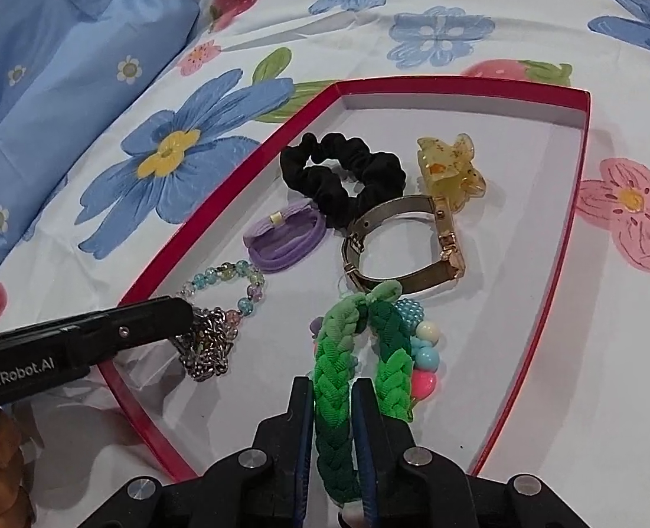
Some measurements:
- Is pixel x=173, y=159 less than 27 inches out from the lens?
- yes
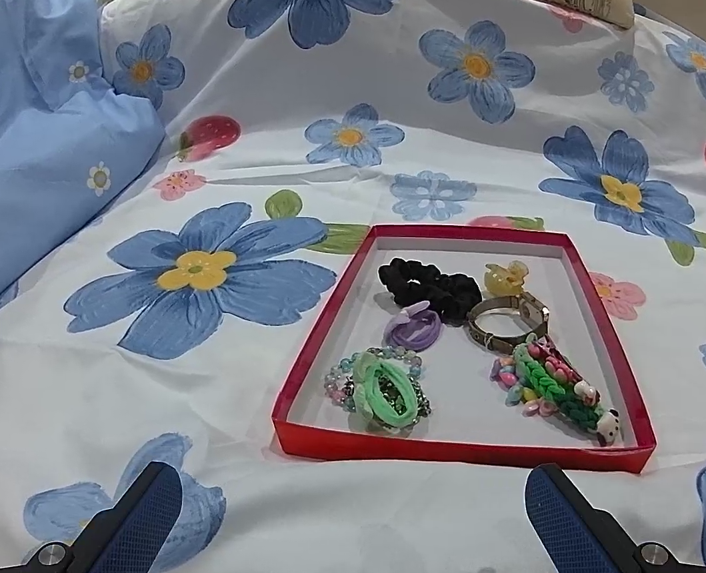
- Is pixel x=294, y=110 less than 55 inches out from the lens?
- yes
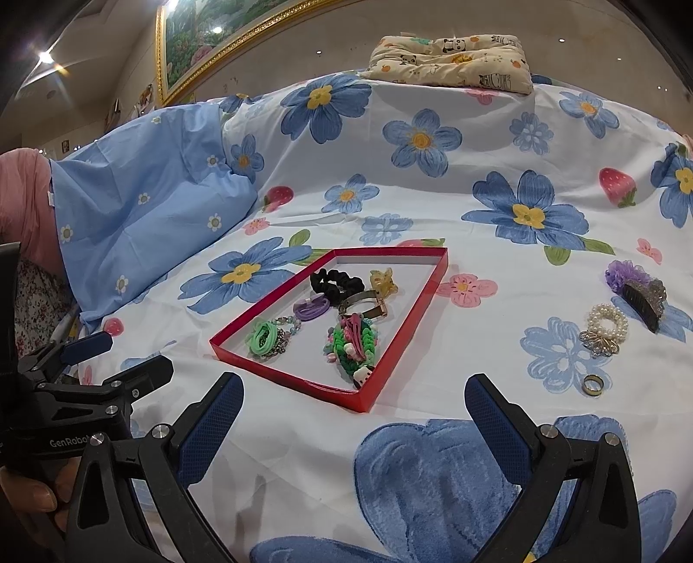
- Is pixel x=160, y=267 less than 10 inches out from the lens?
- no
